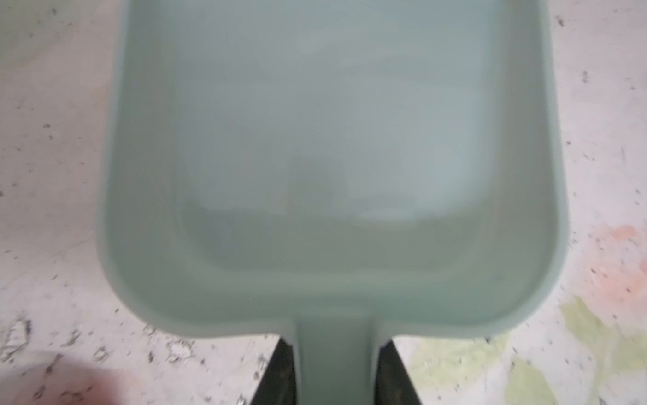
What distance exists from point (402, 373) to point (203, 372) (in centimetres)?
10.8

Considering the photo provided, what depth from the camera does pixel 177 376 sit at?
151 mm

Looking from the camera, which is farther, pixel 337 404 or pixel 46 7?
pixel 46 7

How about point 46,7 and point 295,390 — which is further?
point 46,7

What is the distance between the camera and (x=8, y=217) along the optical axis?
14.7 cm

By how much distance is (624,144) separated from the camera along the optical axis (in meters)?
0.155

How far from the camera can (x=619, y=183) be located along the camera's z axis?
0.156 m

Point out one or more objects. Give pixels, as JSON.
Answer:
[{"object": "glossy grey-green plastic dustpan", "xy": [334, 126]}]

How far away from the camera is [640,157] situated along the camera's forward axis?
0.156 m

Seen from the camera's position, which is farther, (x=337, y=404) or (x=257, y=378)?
(x=257, y=378)

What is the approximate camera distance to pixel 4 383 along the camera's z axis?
0.149m

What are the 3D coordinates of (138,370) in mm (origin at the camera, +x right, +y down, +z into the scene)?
(-81, 68, 150)

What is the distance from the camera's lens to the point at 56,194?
0.147m

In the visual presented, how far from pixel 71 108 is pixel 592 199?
259 mm

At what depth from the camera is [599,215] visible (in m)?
0.156

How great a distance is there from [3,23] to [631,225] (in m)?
0.323

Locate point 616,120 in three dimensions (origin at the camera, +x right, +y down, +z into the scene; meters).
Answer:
(0.156, -0.041, 0.155)
